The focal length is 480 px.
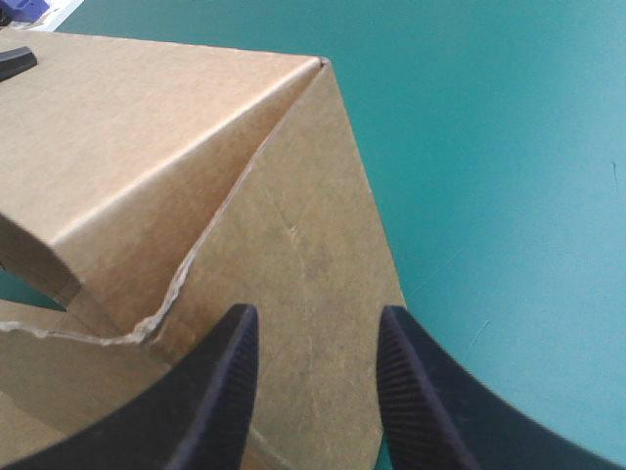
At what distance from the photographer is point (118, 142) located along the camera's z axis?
13.2 centimetres

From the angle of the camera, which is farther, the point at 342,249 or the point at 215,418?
the point at 342,249

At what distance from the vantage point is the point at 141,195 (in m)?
0.115

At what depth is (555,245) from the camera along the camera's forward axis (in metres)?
0.276

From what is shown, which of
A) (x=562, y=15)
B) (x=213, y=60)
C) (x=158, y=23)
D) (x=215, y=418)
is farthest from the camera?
(x=158, y=23)

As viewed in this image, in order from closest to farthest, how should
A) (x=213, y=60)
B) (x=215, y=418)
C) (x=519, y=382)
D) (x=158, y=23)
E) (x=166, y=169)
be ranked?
(x=215, y=418) < (x=166, y=169) < (x=213, y=60) < (x=519, y=382) < (x=158, y=23)

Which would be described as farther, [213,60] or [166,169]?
[213,60]

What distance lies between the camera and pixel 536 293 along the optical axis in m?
0.266

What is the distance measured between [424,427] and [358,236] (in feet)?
0.376

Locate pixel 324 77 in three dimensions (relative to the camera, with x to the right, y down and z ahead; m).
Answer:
(0.004, -0.043, 0.155)

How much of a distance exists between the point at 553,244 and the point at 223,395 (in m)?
0.246

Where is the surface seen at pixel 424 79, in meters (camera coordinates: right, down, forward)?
(0.091, -0.107, 0.392)

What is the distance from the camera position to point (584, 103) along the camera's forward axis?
32.0cm

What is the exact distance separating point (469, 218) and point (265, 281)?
199 millimetres

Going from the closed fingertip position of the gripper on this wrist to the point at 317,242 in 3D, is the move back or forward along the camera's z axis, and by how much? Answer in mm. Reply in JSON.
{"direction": "forward", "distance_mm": 43}

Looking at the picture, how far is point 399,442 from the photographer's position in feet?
0.321

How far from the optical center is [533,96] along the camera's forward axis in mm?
340

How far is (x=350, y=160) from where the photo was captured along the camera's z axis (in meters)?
0.177

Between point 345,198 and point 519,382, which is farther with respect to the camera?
point 519,382

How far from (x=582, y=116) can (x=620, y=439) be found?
0.195 meters

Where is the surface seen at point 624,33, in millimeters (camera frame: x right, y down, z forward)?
(217, -124, 338)

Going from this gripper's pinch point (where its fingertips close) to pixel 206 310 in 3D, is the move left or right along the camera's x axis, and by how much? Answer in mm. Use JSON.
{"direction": "left", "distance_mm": 28}

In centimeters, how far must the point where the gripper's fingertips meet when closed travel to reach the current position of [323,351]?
6.0

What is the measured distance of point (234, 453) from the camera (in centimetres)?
9.7

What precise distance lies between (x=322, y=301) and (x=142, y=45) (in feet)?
0.401

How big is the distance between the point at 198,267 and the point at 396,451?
0.199 feet

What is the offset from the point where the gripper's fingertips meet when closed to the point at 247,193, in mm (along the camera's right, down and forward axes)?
(-19, -37, 10)
